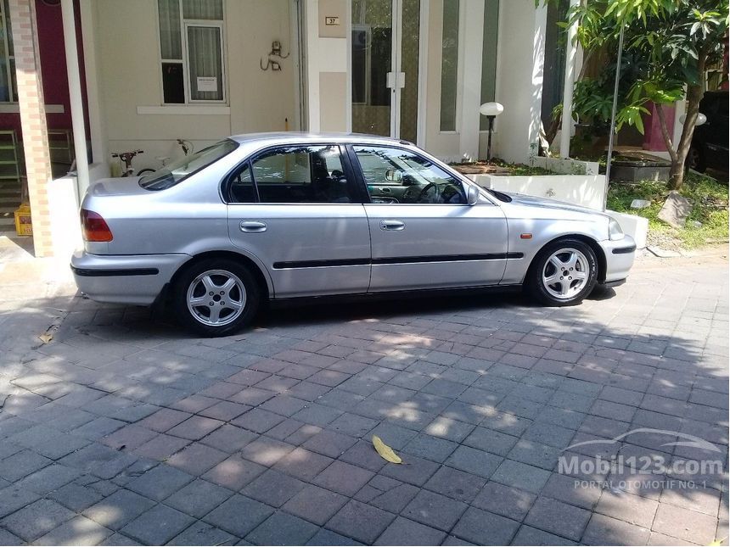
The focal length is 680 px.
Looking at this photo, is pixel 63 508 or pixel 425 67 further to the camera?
pixel 425 67

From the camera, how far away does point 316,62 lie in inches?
379

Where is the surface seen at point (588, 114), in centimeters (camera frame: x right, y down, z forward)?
(343, -244, 1049)

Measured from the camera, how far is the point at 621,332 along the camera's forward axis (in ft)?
18.7

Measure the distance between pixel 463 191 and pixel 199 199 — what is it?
2.29m

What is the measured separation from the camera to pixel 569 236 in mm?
6316

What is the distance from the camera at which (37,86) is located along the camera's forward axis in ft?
24.8

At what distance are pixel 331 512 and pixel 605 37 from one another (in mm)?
9173

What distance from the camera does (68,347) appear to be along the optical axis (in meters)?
5.45

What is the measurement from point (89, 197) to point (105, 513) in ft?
9.99

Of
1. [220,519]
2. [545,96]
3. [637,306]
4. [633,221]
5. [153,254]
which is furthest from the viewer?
[545,96]

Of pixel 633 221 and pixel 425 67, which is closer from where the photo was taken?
pixel 633 221

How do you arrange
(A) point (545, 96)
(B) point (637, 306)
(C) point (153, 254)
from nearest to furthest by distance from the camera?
(C) point (153, 254)
(B) point (637, 306)
(A) point (545, 96)

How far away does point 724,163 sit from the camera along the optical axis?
11953mm

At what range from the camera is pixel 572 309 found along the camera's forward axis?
639 centimetres

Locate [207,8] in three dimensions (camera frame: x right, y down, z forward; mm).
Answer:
(-2644, -4461, 11484)

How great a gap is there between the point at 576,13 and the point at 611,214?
2.97 metres

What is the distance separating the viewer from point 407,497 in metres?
3.29

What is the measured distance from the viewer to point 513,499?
3.28m

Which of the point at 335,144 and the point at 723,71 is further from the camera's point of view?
the point at 723,71

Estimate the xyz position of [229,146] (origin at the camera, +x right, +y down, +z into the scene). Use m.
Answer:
(-1.14, -1.08, 5.78)

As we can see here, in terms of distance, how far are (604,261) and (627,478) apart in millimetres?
3342

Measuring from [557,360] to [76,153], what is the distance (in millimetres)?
6126
